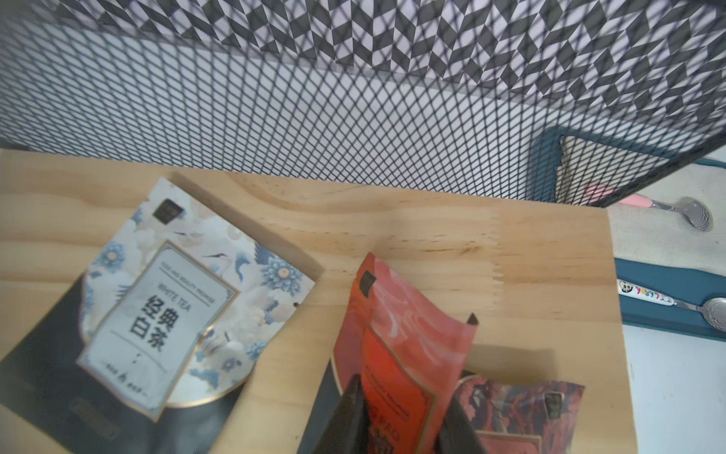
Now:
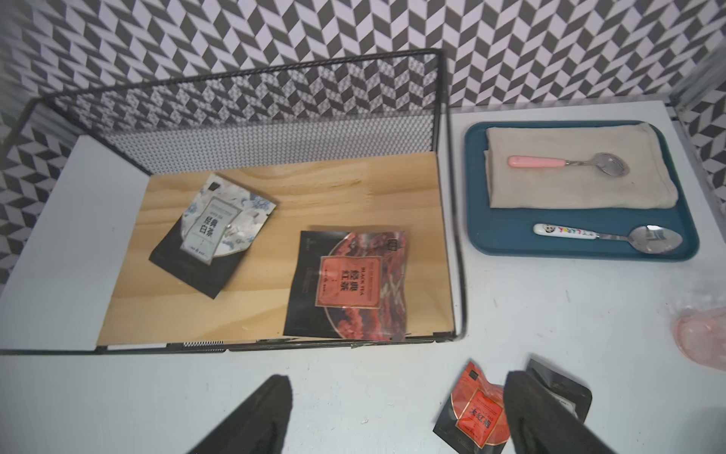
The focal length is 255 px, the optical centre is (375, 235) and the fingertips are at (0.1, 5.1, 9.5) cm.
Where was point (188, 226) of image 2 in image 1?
[101, 308]
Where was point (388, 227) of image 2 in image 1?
[538, 357]
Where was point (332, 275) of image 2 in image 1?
out of view
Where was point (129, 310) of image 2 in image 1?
out of view
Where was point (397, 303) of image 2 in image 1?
out of view
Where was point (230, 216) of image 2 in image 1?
[211, 306]
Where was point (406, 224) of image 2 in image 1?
[568, 352]
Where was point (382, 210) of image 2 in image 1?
[523, 317]
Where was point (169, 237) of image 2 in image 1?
[49, 327]
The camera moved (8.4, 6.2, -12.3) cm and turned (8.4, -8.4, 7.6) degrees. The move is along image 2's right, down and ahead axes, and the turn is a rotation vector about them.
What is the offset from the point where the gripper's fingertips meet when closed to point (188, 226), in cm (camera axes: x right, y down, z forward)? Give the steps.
Same point in image 1: (101, 308)
Lens distortion: small
With the camera's turn undone = (101, 308) rotated by (-8.4, 8.4, -7.6) degrees = (171, 369)
Shift in y = 369 - 226 = 143 px
Pixels from centre = 369 - 235 = 134 px
Depth = (focal length · move down - pixels from centre · move ahead) / shift = (255 · 6.2 - 134 · (-12.3)) / 143 = (1581 - (-1648.2)) / 143 = 3229.2 / 143 = 22.6 cm
Right of the camera ≈ -16.8 cm
Down from the camera ≈ -0.8 cm
Offset = (right, down, depth) - fingertips = (-16.8, -0.8, 22.6) - (0.1, 5.1, 9.5) = (-16.9, -5.9, 13.1) cm
Between the fingers? no
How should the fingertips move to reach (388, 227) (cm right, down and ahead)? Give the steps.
Same point in image 1: (538, 357)
Lens distortion: small
With the camera's turn undone = (538, 357) rotated by (-8.4, 8.4, -7.6) degrees = (637, 395)
Shift in x = 637 - 388 = 249 px
Pixels from centre = 637 - 375 = 262 px
Depth = (focal length · move right - pixels from centre · move ahead) / shift = (255 · 8.4 - 262 · (-12.3)) / 249 = (2142 - (-3222.6)) / 249 = 5364.6 / 249 = 21.5 cm
Right of the camera = (x - centre x) · depth / focal length = (388 - 375) · 21.5 / 255 = 1.1 cm
Down from the camera = (y - centre y) · depth / focal length = (227 - 235) · 21.5 / 255 = -0.7 cm
Offset = (right, down, depth) - fingertips = (1.1, -0.7, 21.5) - (0.1, 5.1, 9.5) = (1.0, -5.8, 12.0) cm
Between the fingers? no
